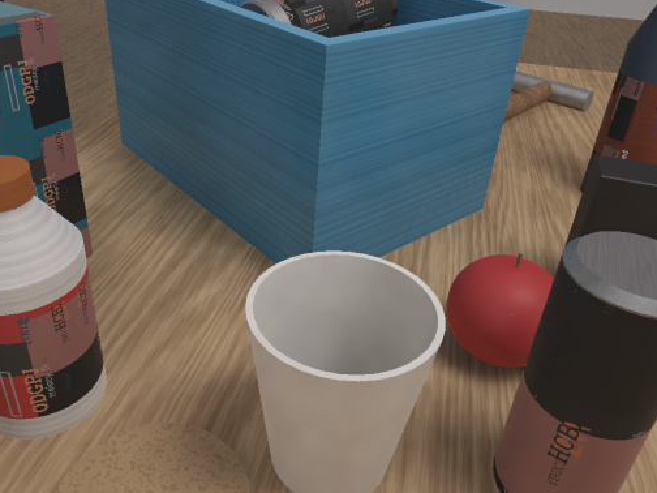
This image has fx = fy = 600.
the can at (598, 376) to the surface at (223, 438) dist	181 millimetres
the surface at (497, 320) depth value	335 millimetres
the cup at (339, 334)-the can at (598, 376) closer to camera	The can
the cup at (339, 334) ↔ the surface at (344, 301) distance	20 millimetres
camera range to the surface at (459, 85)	425 millimetres
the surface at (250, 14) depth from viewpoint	375 millimetres
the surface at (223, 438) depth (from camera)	310 millimetres
